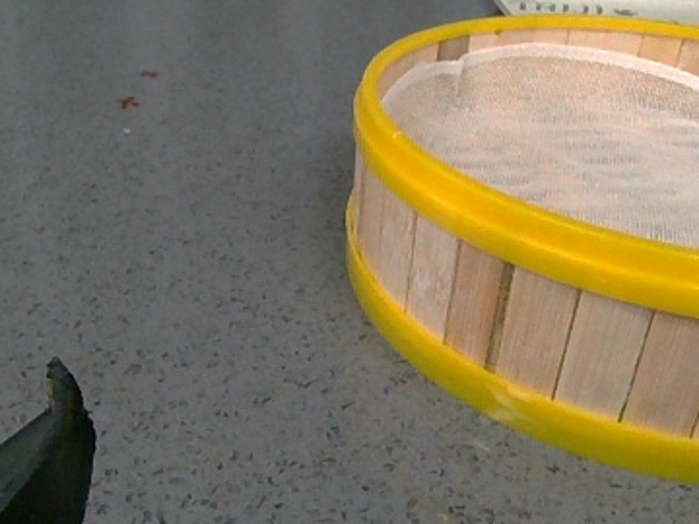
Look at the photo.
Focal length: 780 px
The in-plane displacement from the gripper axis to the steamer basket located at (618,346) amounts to 2 in right and 2 in down.
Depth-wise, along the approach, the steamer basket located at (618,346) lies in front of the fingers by 3 in.
